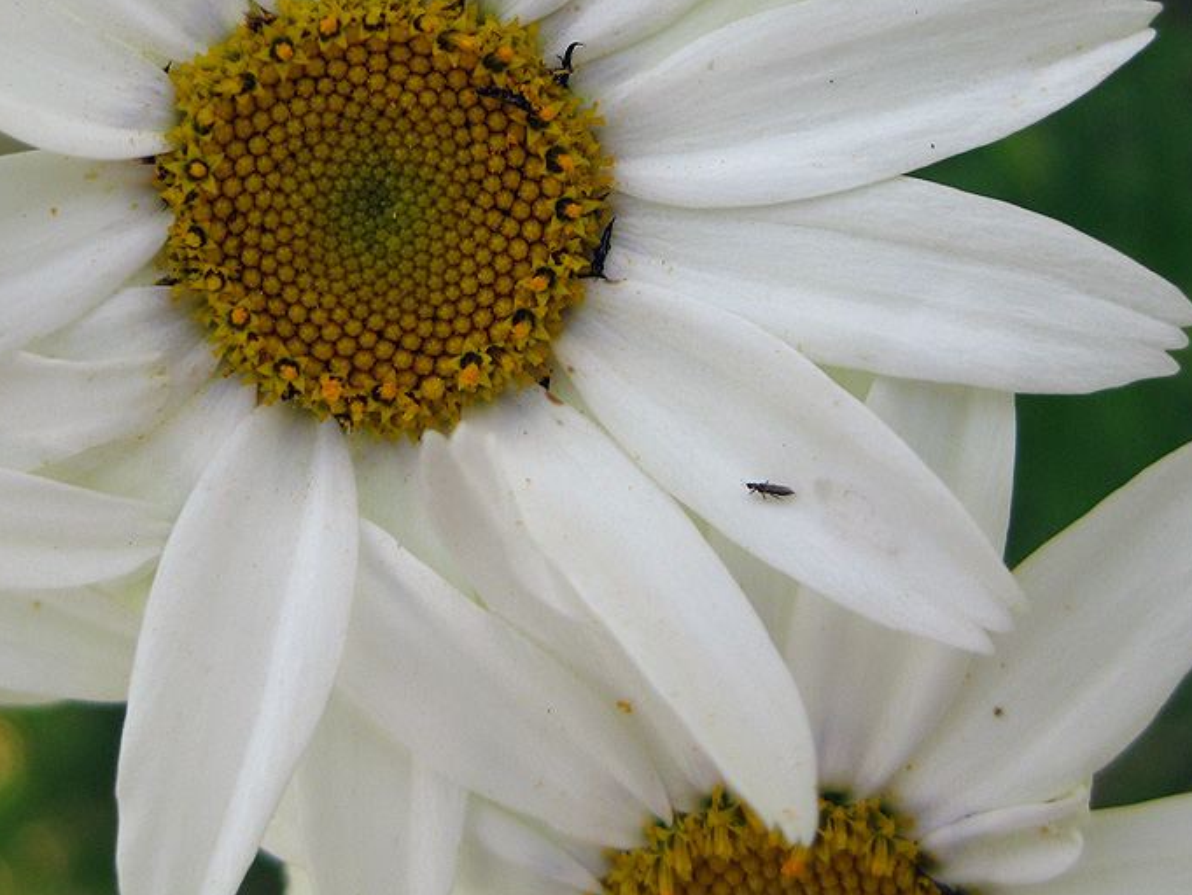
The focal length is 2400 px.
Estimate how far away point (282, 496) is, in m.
0.087
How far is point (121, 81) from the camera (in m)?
0.085
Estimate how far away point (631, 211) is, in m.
0.088
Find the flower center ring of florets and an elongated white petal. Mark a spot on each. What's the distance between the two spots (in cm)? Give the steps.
Flower center ring of florets: at (380, 202), depth ≈ 8.8 cm
Elongated white petal: at (921, 284), depth ≈ 8.2 cm
Gap in the image plane ≈ 1.9 cm
Depth gap = 8.8 - 8.2 = 0.6 cm
Total distance = √(gap in the image plane² + depth gap²) = √(1.9² + 0.6²) = 2.0 cm
